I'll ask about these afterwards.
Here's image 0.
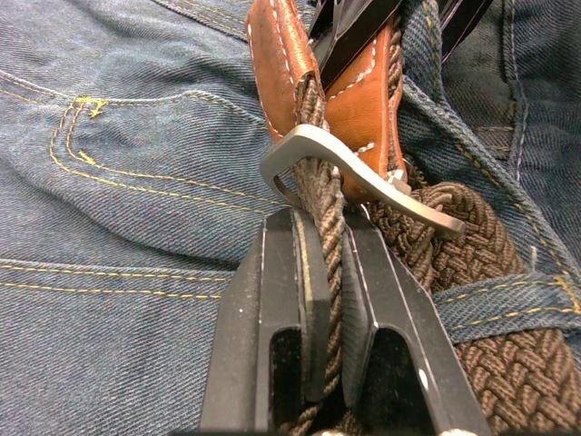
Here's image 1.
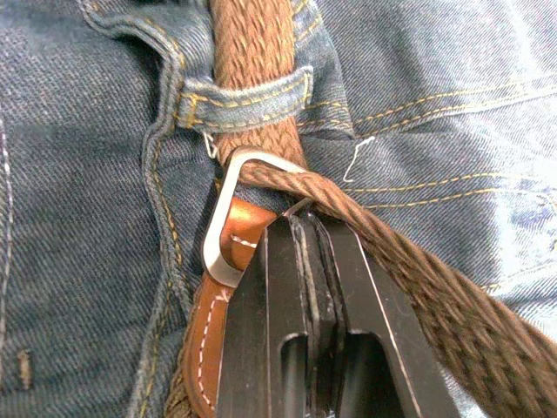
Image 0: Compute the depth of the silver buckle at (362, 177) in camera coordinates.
That's 7.0 cm.
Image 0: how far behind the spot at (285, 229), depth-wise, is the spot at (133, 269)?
About 5.1 cm further away.
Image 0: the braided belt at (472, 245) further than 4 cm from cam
Yes.
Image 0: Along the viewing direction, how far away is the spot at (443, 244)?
The camera is 8.4 cm from the spot at (443, 244).
